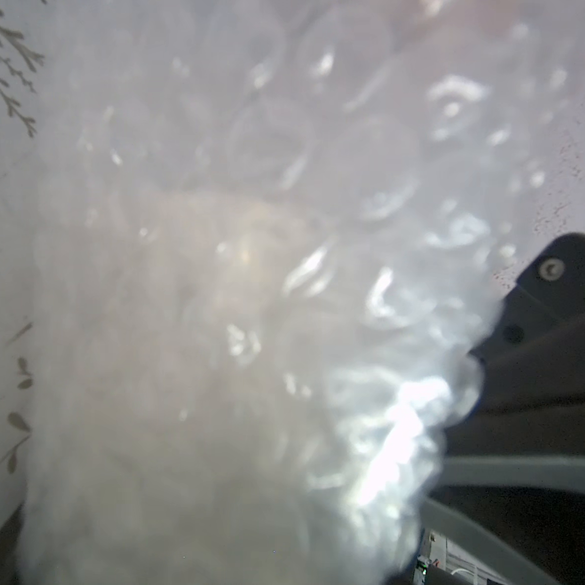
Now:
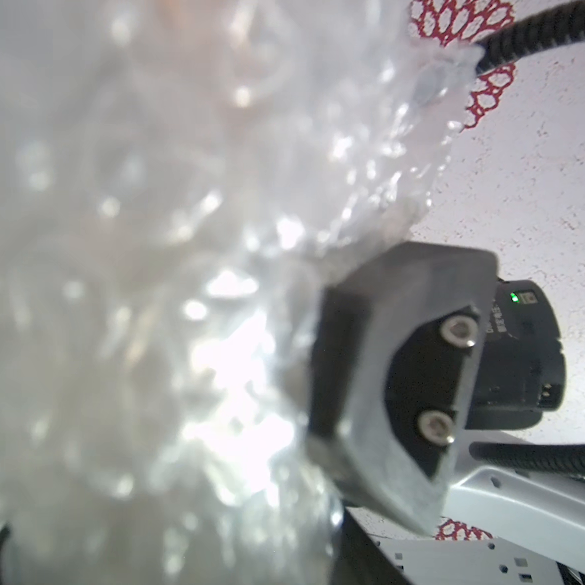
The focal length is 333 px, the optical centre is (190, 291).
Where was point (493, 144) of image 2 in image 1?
out of view
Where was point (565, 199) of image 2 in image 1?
out of view
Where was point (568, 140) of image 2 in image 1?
out of view
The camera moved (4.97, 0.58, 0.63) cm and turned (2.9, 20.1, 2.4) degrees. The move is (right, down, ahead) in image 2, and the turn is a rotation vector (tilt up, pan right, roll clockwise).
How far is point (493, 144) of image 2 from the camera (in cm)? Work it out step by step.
Same point in image 1: out of view, so can't triangulate
Depth ≈ 55.6 cm
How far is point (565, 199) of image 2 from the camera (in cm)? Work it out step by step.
Same point in image 1: out of view, so can't triangulate
Depth ≈ 54.2 cm
